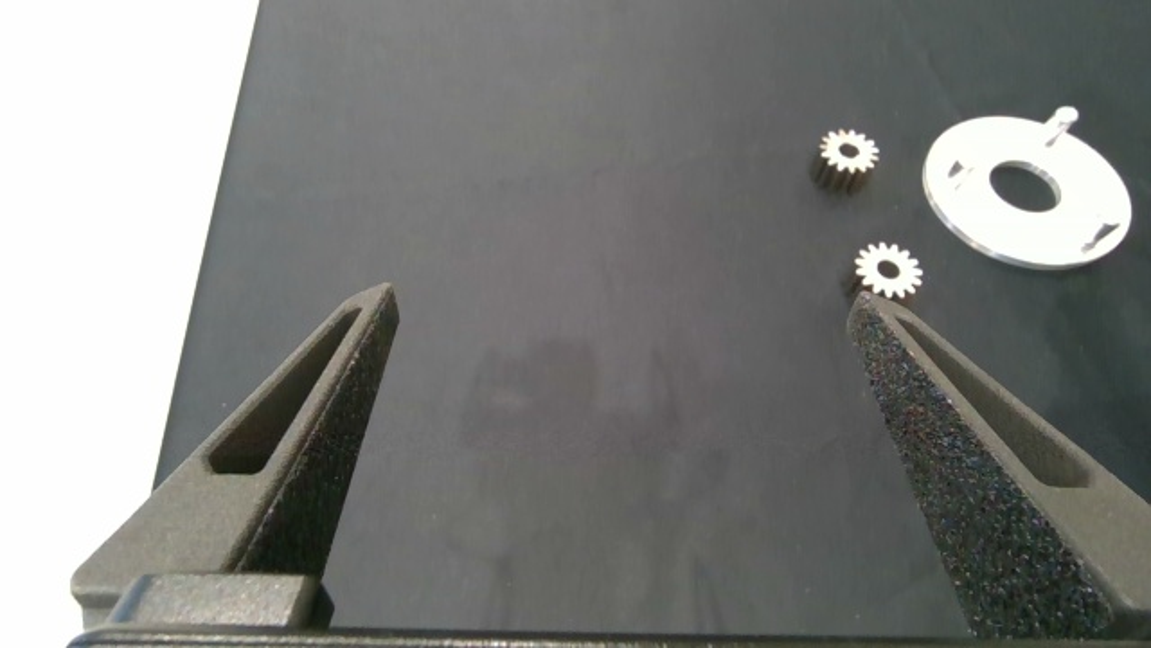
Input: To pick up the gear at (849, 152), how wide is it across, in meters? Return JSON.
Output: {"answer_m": 0.037}
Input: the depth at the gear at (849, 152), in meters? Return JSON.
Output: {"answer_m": 0.430}
